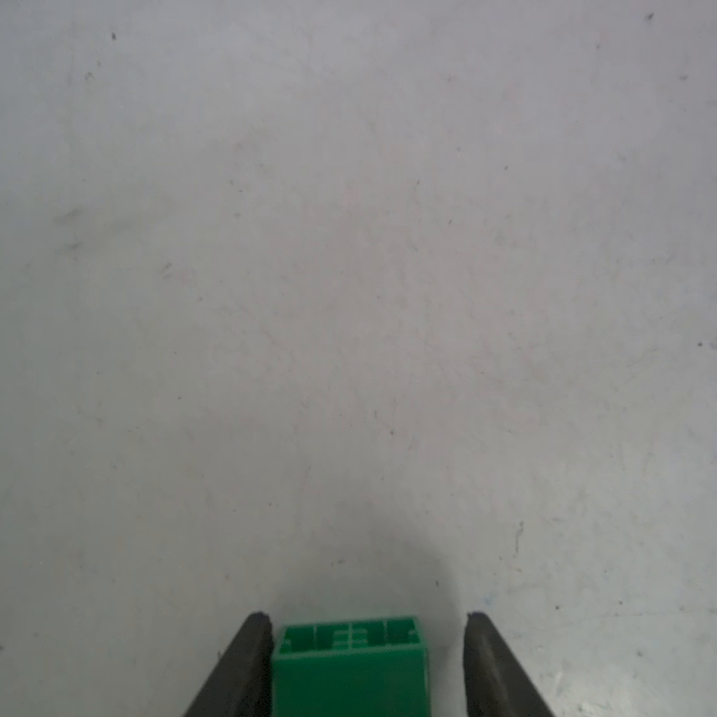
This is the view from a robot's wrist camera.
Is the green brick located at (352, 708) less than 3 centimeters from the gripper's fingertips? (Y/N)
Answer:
Y.
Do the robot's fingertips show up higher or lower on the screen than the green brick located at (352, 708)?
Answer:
Higher.
